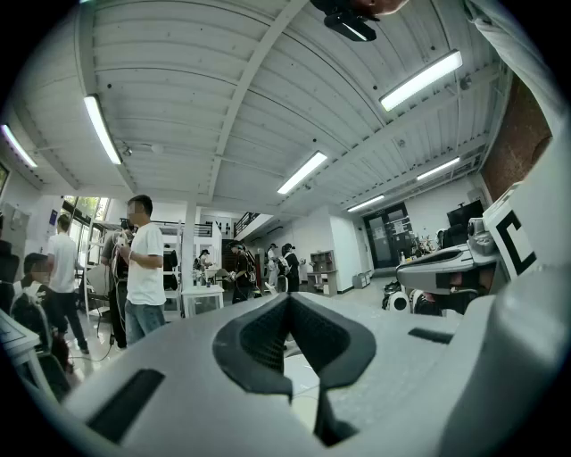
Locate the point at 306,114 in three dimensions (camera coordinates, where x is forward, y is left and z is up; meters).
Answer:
(1.544, -0.265, 1.571)

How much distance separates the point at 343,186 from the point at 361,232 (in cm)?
270.7

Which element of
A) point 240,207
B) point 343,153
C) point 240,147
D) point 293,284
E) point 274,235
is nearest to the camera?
point 240,147

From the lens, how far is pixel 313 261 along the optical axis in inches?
180.40

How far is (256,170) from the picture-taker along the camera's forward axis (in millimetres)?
2596

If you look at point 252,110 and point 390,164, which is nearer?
point 252,110

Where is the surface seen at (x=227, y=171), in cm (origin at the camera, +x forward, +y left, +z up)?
(251.3, 123.4, 114.3)

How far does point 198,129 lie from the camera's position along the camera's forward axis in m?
1.476

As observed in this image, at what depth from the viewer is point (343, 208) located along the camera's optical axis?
15.682 ft

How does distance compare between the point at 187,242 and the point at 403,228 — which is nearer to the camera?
the point at 187,242

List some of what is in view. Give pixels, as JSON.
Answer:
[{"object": "white shirt", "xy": [141, 270]}]

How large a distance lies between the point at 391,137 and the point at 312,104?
54.92 inches

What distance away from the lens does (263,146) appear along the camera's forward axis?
6.694ft

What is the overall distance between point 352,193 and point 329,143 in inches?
95.71

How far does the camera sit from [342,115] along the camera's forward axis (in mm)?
1554

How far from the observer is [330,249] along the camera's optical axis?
416.1 centimetres

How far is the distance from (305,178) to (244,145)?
163.0 cm

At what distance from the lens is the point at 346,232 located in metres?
4.647
